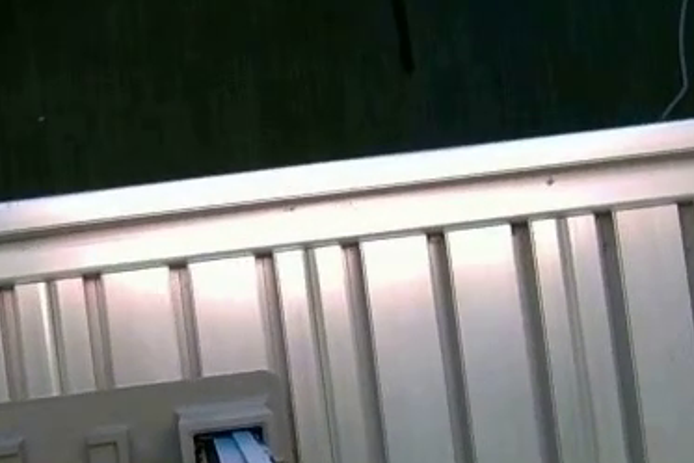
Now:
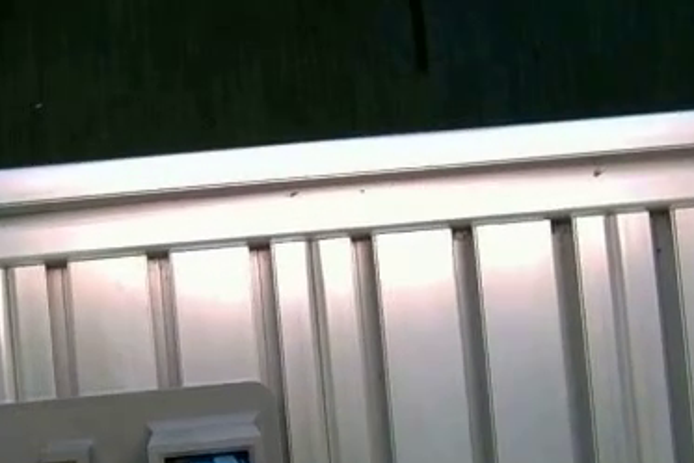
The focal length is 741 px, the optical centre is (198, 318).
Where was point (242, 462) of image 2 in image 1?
[257, 436]
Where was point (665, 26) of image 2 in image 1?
[638, 24]
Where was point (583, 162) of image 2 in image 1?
[537, 174]
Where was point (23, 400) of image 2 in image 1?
[68, 393]
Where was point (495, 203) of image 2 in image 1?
[463, 212]
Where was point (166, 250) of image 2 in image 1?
[184, 261]
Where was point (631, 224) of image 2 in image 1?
[579, 225]
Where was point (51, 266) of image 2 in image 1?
[87, 278]
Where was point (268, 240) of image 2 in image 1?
[271, 250]
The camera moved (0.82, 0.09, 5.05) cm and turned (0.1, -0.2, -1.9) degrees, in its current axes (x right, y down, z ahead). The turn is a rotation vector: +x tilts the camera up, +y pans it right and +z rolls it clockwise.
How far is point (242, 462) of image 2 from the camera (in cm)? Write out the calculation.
In image 1: (257, 436)
Lens distortion: small
Corrected for the turn = (257, 436) rotated by (-0.1, 0.2, 1.9) degrees = (256, 439)
Disparity in y = 439 − 462 = -23 px
Pixels from centre = 439 − 318 = 121 px
Depth = (focal length × move down − pixels from centre × move ahead) / disparity = (741 × 0.09 − 121 × 5.05) / (-23) = (66.69 − 611.05) / (-23) = -544.36 / (-23) = 23.7 cm
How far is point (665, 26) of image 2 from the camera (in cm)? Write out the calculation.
In image 1: (638, 24)
Lens distortion: too large to triangulate
Estimated depth ≈ 114.2 cm
